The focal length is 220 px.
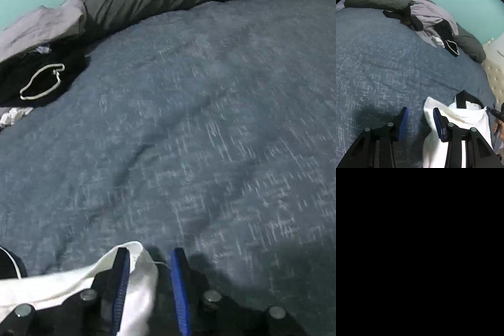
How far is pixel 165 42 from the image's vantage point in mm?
382

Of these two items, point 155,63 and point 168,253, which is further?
point 155,63

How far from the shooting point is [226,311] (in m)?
0.065

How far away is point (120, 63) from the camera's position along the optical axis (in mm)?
384

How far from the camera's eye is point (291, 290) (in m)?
0.099

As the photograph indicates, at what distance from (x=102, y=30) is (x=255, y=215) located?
0.677 metres

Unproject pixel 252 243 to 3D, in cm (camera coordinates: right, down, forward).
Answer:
(5.6, 4.7, 12.6)

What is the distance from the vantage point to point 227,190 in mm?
154

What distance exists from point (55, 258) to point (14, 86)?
47.9cm

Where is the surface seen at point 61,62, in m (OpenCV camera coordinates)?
(-0.242, -0.261, 0.421)

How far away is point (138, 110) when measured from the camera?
10.05 inches

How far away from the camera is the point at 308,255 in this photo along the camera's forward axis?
0.107 m

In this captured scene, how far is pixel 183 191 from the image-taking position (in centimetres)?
16.5

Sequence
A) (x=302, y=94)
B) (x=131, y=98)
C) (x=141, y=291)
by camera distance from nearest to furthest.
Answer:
(x=141, y=291)
(x=302, y=94)
(x=131, y=98)

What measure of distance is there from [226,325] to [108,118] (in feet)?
0.853

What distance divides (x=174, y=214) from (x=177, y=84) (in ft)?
0.593

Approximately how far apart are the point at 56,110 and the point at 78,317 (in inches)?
15.38

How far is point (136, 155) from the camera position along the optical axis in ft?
0.675

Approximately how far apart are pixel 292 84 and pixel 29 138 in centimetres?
41.6

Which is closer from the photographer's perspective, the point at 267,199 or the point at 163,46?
the point at 267,199

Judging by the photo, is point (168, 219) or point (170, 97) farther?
point (170, 97)

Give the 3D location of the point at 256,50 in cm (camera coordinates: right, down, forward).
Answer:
(13.7, -18.4, 27.3)

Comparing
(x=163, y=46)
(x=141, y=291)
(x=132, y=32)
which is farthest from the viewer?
(x=132, y=32)
